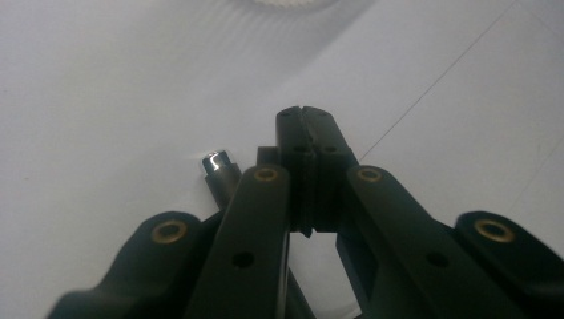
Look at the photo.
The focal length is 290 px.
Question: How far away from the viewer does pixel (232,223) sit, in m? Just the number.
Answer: 0.062

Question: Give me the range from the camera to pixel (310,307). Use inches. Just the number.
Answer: 6.1

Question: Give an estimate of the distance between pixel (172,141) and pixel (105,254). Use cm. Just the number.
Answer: 6.8

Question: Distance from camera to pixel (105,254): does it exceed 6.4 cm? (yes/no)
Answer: yes

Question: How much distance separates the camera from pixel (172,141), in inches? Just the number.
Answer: 6.6

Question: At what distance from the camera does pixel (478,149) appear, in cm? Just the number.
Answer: 19.5

